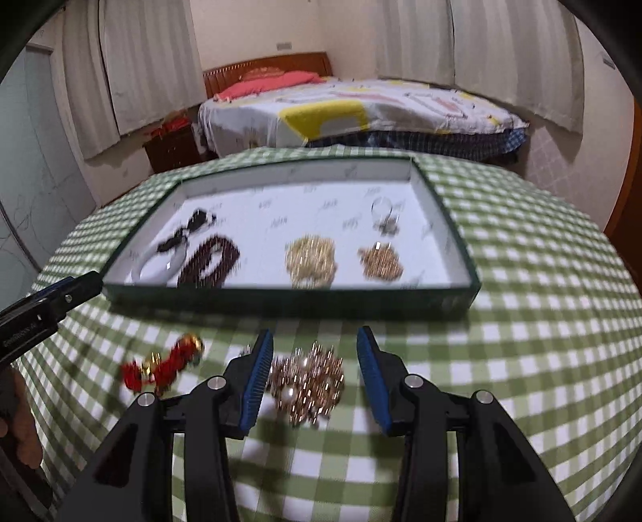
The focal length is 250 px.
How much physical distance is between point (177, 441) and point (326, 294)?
0.133 metres

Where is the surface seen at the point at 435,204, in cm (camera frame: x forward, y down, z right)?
(19.7, -6.5, 11.2)

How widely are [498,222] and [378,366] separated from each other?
0.244 meters

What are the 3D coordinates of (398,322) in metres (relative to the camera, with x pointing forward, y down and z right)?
(0.154, 0.031, 0.057)

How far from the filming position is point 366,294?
0.440ft

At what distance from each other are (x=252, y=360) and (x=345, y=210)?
0.638ft

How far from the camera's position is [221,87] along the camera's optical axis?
1.715 metres

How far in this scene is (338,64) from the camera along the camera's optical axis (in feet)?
6.215

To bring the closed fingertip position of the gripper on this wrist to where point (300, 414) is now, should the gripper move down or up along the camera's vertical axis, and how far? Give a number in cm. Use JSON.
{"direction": "down", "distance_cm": 3.8}

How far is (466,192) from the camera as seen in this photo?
0.262 meters

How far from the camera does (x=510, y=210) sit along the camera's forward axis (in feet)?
0.758

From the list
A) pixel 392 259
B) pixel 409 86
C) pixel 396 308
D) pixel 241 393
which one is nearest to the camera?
pixel 241 393

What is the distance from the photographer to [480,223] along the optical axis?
21.7cm

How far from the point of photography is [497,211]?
23.0 centimetres

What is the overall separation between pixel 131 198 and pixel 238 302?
1.552 ft

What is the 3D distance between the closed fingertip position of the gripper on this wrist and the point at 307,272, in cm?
6.6

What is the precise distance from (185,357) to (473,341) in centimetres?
19.4

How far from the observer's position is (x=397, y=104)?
0.540m

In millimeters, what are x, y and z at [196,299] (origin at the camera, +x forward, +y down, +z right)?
(160, 17, -82)

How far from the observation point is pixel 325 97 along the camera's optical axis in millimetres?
567

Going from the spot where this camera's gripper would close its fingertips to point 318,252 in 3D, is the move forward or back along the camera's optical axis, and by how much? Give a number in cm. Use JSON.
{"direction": "forward", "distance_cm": 5.7}

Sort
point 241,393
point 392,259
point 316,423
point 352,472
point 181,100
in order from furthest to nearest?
point 181,100
point 392,259
point 316,423
point 352,472
point 241,393

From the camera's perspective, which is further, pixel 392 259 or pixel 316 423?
pixel 392 259

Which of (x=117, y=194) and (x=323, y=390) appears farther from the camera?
(x=117, y=194)

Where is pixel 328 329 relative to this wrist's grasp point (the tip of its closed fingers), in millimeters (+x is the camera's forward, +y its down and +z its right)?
(29, -1, 9)

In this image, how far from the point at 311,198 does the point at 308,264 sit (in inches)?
4.78

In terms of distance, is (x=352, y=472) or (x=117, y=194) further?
(x=117, y=194)
